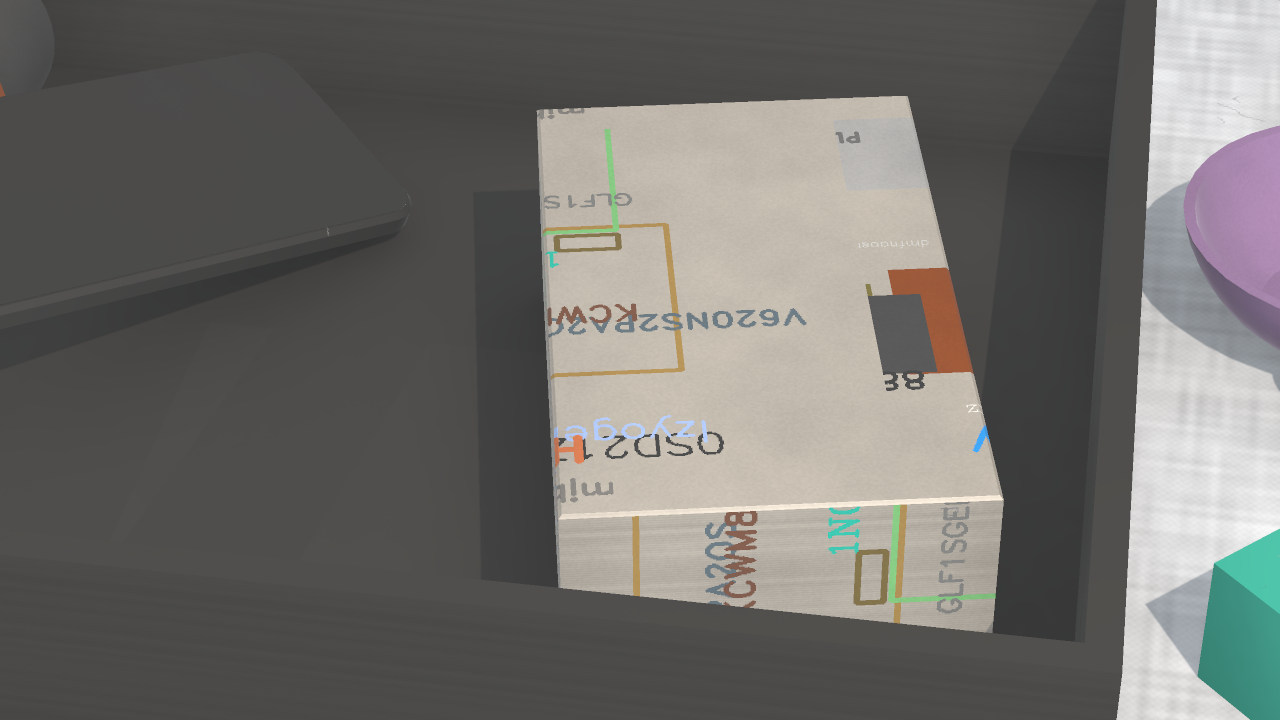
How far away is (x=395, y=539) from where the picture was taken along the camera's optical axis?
724mm

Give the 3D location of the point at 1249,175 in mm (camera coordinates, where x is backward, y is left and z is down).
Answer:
(-808, -167, -50)

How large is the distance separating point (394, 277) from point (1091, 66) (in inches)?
8.11

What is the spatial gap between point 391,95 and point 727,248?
19.7cm

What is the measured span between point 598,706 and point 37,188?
0.795ft

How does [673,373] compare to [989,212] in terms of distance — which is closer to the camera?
[673,373]

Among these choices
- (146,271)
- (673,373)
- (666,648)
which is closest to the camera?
(666,648)

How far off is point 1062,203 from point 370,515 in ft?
0.752

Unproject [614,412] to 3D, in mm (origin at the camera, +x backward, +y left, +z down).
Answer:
(-668, 6, 12)

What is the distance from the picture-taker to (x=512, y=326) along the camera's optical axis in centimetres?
79.3

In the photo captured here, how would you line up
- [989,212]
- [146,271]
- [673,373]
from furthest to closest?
[989,212], [146,271], [673,373]

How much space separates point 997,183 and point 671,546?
0.781 ft

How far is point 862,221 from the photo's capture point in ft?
2.383

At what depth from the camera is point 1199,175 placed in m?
0.793

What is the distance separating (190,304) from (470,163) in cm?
9.9

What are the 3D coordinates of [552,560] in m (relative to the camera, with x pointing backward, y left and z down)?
(-0.717, 0.021, 0.049)

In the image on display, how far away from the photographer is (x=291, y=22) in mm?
872

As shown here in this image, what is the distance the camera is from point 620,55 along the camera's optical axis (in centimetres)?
86.0

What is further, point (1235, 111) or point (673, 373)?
point (1235, 111)

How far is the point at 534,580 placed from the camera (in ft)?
2.335

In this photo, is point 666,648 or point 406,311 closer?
point 666,648

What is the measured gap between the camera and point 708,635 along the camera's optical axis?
0.593 m

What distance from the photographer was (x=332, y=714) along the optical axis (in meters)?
0.625
